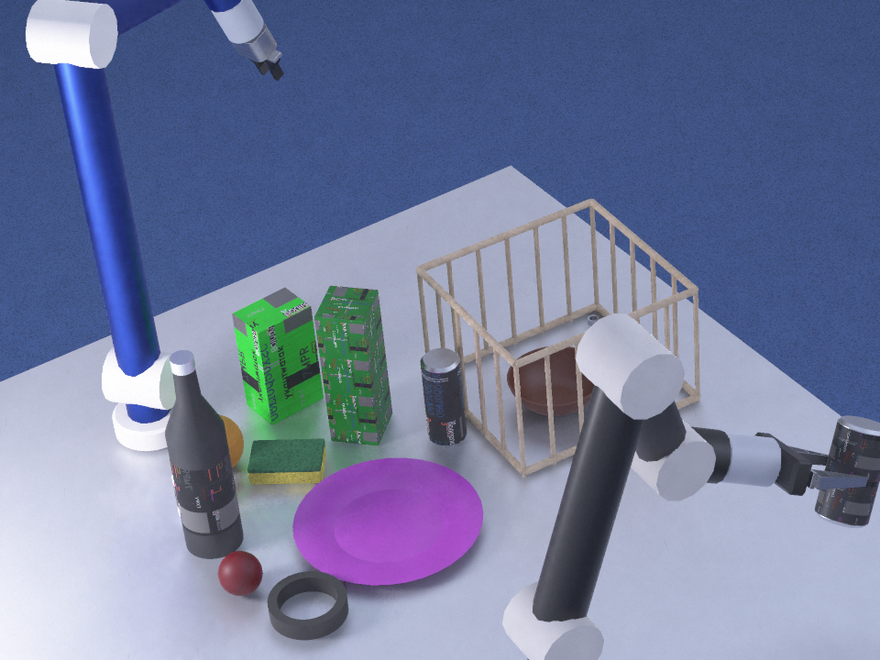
Input: Depth reading at the bottle @ (201,467)? Roughly is fine.
Output: 304 centimetres
Input: Depth reading at the box @ (278,356)? Roughly is fine.
Output: 329 centimetres
Input: Depth reading at the point at (163,397)? Roughly is fine.
Output: 327 centimetres
Input: Depth reading at the can @ (444,397)? Roughly is fine.
Output: 322 centimetres
Input: Depth reading at the point at (282,253)? Roughly is fine.
Output: 525 centimetres
Input: Depth reading at the point at (551,108)? Roughly is fine.
Output: 564 centimetres
Input: From the camera's viewpoint, is the point at (468,482) closer in than the point at (445,15)?
Output: yep
